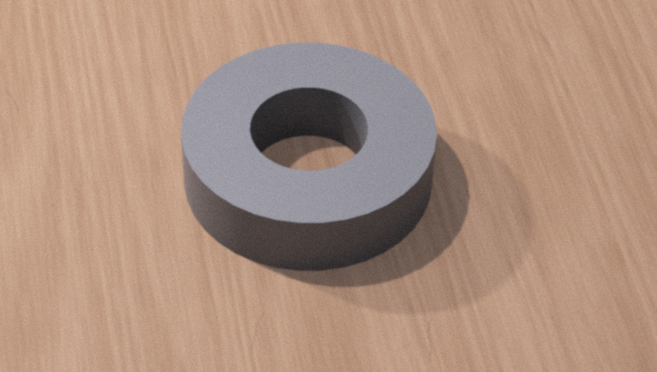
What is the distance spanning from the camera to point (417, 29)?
520mm

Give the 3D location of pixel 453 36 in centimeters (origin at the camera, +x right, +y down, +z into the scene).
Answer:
(3.8, -4.5, 51.8)

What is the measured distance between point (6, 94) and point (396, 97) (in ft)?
0.377

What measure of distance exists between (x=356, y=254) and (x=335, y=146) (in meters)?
0.044

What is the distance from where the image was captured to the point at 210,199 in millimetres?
450

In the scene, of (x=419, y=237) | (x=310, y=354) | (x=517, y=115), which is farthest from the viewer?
(x=517, y=115)

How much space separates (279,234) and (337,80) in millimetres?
55

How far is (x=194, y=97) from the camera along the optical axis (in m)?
0.470

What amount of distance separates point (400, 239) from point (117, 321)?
0.259 feet

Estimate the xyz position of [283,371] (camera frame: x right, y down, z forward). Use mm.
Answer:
(-11, 47, 430)

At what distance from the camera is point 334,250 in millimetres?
448

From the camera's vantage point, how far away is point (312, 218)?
440mm

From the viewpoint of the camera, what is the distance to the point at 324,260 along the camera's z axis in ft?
1.477

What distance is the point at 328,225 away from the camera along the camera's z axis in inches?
17.35

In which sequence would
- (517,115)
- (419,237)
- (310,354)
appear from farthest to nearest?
(517,115), (419,237), (310,354)

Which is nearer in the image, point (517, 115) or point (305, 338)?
point (305, 338)

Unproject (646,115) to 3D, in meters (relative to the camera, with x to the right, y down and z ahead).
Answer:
(0.092, -0.021, 0.496)

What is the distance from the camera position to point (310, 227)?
1.446ft

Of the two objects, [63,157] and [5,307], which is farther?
[63,157]

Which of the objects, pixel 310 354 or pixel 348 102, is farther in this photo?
pixel 348 102

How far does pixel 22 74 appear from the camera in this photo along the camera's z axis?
19.79 inches

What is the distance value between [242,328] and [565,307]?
8.4 centimetres

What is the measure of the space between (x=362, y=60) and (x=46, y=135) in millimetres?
92
